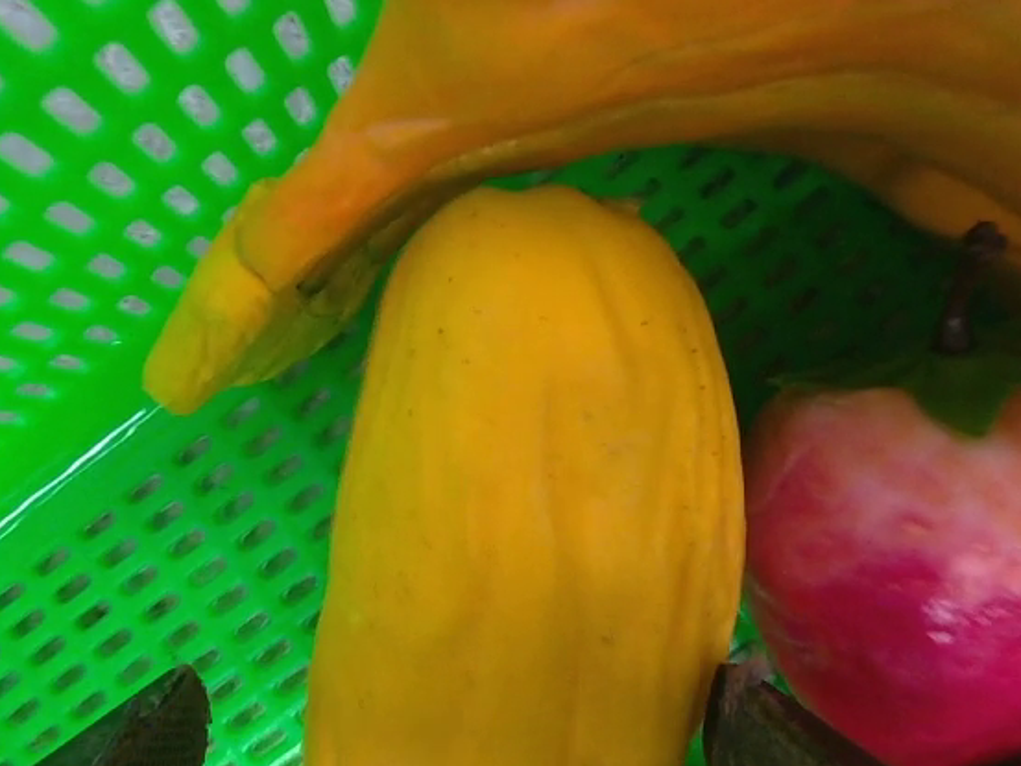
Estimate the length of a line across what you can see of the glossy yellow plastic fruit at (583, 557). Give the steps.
Real span: about 5.1 cm
Opposite edges: (335, 519), (739, 581)
Apparent span = sqrt((739 - 335)^2 + (581 - 519)^2) = 409 px
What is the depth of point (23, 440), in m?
0.124
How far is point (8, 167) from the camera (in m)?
0.084
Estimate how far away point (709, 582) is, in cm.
8.7
